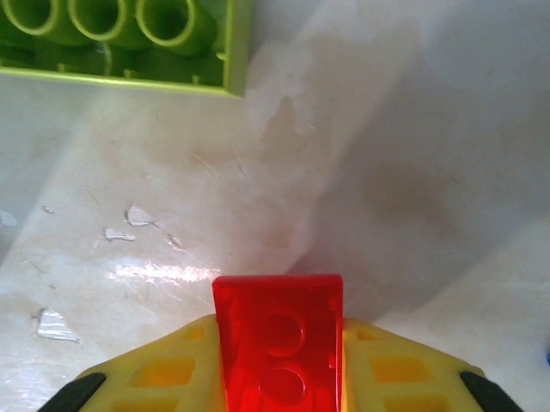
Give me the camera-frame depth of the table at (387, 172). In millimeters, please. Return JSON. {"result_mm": 96}
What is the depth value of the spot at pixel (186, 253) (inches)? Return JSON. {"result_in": 4.3}
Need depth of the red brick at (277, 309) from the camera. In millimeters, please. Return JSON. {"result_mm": 84}
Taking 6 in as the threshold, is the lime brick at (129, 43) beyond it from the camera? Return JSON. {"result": false}
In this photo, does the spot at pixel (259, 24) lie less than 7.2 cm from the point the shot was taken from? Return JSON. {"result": false}
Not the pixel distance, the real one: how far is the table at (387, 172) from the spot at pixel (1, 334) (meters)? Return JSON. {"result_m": 0.150}
